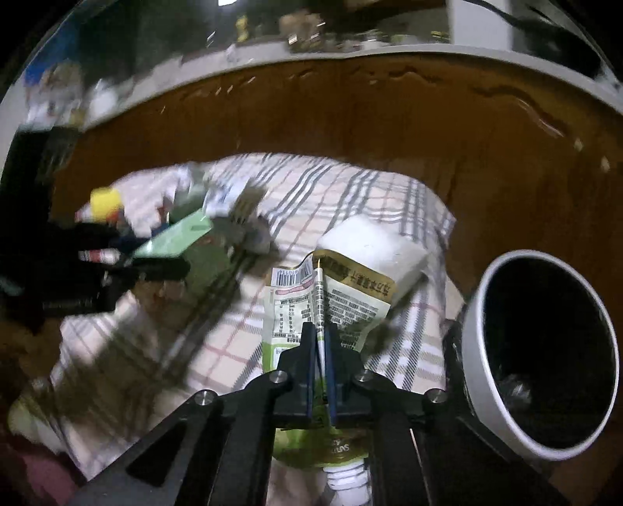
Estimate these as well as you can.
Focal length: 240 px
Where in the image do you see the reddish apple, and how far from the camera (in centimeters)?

Can't see any reddish apple

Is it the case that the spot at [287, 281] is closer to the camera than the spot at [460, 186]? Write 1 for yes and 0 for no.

1

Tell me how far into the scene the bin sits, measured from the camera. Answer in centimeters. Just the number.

13.1

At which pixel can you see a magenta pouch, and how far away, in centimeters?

Not in the image

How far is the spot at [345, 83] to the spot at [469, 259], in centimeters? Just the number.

119.0

